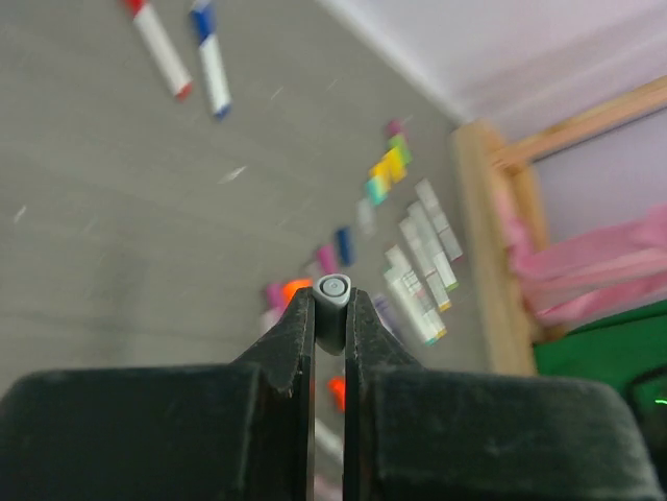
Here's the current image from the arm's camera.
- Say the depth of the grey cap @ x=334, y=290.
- 126 mm
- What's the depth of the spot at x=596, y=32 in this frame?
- 644 mm
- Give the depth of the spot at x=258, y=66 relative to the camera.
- 417 mm
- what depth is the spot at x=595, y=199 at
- 819 mm
